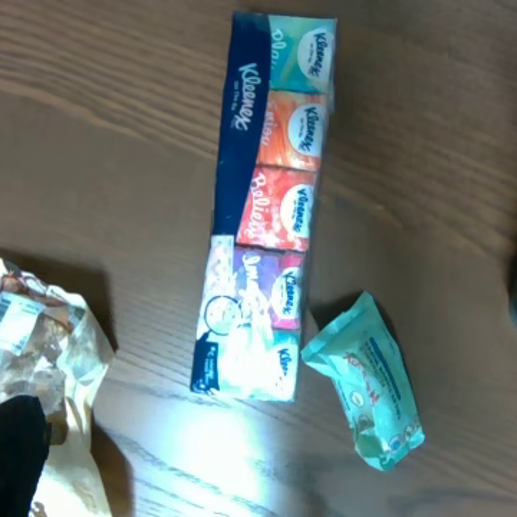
Prompt: If the wrapper at (x=36, y=352) were nudged slightly to the right from the camera's view, would the wrapper at (x=36, y=352) and the teal pouch at (x=352, y=352) end up further apart or closer together?
Response: closer together

Prompt: If you widened the canvas to add room next to the teal pouch at (x=352, y=352) on the side away from the wrapper at (x=36, y=352), which edge would you extend, right or left?
Response: right

